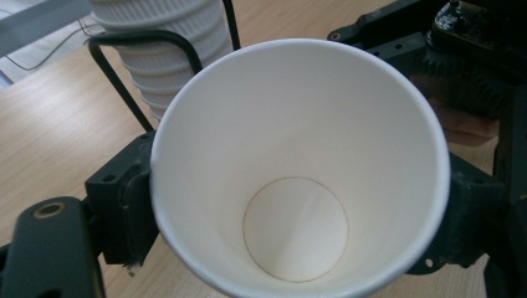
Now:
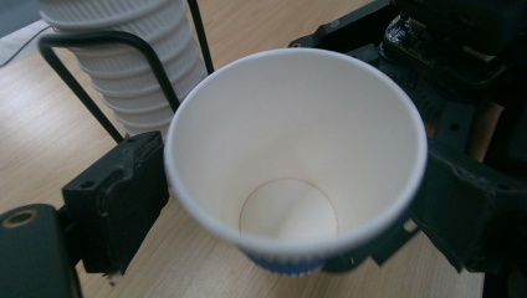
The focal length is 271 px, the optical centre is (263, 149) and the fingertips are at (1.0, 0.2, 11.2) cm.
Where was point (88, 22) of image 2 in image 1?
[136, 22]
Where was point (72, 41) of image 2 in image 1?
[119, 40]
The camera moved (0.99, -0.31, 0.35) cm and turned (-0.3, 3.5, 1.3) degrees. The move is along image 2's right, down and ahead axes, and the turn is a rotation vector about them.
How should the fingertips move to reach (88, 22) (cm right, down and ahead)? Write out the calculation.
In image 1: (136, 22)
Lens distortion: small
With the camera's turn undone = (136, 22) rotated by (0.3, -3.5, -1.3) degrees = (112, 19)
Disparity in x = 112 - 88 = 24 px
Pixels from centre = 112 - 263 = -151 px
Depth = (focal length * move right - pixels from centre * move ahead) / disparity = (271 * 0.99 - (-151) * 0.35) / 24 = (268.29 - (-52.85)) / 24 = 321.14 / 24 = 13.4 cm
Right of the camera = (x - centre x) * depth / focal length = (88 - 263) * 13.4 / 271 = -8.7 cm
Down from the camera = (y - centre y) * depth / focal length = (22 - 149) * 13.4 / 271 = -6.3 cm
From the fingertips = (right, down, depth) - fingertips = (-8.7, -6.3, 13.4) - (1.0, 0.2, 11.2) = (-9.7, -6.5, 2.2) cm
If I closed now, would that point be between the fingertips? no
